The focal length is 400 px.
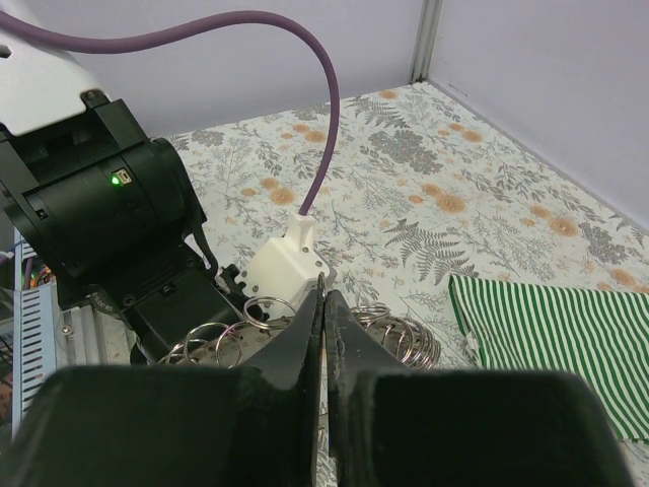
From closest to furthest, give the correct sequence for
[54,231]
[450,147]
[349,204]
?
[54,231]
[349,204]
[450,147]

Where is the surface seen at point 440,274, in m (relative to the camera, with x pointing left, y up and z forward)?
(-0.149, -0.035, 0.527)

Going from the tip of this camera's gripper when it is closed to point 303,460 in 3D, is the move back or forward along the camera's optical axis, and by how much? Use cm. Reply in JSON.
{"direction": "back", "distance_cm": 8.5}

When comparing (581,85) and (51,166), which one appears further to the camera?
(581,85)

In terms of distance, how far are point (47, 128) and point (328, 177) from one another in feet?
1.652

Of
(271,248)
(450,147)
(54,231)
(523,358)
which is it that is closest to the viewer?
(54,231)

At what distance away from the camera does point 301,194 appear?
62.7cm

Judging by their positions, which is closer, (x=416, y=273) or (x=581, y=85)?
(x=416, y=273)

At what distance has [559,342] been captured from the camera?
17.86 inches

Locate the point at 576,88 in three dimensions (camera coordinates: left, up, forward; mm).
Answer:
(-416, 267, 657)

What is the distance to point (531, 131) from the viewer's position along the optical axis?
758mm

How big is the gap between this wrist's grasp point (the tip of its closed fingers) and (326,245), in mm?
406

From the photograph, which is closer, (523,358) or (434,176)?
(523,358)

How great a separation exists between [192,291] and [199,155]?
0.526 m

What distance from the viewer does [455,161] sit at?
708 mm

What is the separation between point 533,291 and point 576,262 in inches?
4.26

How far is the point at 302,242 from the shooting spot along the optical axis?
1.126 feet

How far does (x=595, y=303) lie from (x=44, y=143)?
576 mm

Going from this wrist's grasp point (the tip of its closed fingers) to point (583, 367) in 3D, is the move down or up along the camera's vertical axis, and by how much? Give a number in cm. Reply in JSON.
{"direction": "down", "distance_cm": 11.3}

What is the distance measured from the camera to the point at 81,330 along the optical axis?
44.7 cm

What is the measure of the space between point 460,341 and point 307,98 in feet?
2.114

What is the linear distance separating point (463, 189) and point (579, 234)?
7.22 inches

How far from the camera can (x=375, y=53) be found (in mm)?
889

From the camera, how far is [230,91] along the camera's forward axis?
794mm

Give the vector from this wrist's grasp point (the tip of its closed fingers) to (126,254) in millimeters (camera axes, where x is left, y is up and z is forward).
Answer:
(102, 16, 51)

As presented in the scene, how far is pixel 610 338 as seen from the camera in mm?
460

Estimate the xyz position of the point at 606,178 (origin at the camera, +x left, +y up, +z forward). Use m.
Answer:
(-0.468, 0.118, 0.659)
